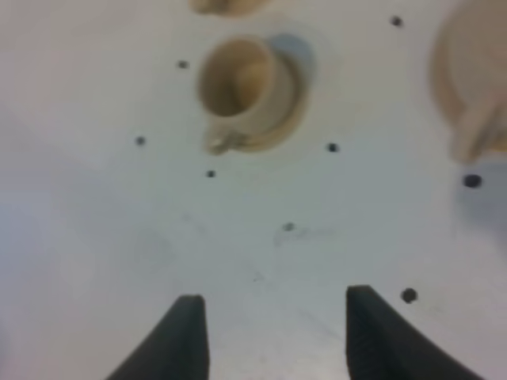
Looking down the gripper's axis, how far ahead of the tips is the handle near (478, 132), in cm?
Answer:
15.3 cm
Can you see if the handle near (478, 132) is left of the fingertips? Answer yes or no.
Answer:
No
